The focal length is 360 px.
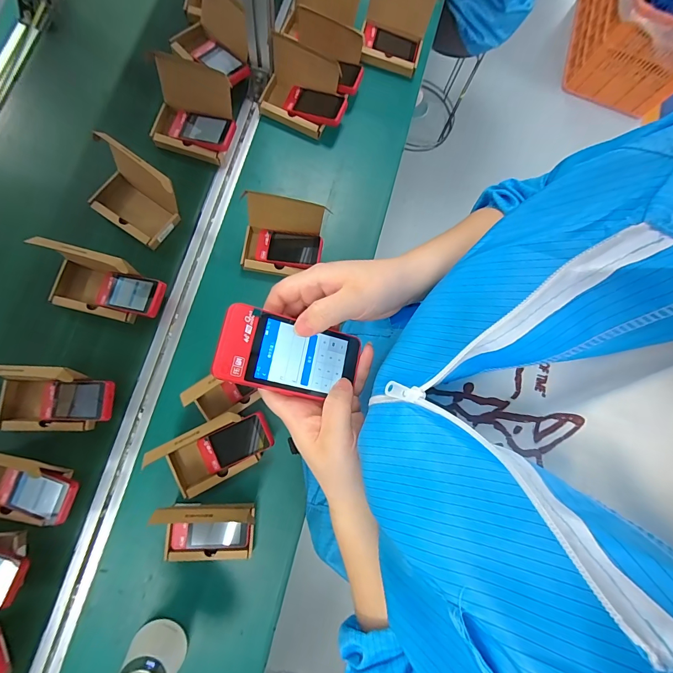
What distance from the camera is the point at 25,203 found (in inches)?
31.75

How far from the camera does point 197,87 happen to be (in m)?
0.706

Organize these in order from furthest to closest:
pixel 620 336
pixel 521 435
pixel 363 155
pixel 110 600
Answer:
1. pixel 363 155
2. pixel 110 600
3. pixel 521 435
4. pixel 620 336

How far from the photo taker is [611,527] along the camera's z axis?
0.473 feet

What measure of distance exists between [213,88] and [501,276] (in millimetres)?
724

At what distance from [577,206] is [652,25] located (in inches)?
81.24

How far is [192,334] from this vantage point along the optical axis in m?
0.674

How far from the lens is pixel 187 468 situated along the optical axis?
0.600 m

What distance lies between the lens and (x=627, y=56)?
1580 mm

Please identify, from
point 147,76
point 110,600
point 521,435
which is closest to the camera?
point 521,435

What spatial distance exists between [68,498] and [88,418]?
124mm

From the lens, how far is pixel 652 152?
19.7cm

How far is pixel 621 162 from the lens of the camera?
0.679 feet

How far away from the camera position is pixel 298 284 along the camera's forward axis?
0.989ft

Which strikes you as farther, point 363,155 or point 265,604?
point 363,155

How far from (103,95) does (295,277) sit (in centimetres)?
88.4

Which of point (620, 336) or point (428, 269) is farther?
point (428, 269)

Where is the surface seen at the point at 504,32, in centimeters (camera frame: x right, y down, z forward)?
(51.6, -93.3, 110.0)

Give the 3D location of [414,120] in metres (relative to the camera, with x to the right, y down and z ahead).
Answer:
(0.362, -1.007, 1.674)

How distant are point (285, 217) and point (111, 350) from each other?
1.303 feet

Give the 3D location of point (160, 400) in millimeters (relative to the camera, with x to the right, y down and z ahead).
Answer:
(-307, 111, 625)

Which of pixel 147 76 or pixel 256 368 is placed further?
pixel 147 76

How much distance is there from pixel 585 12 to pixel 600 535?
278.5 cm
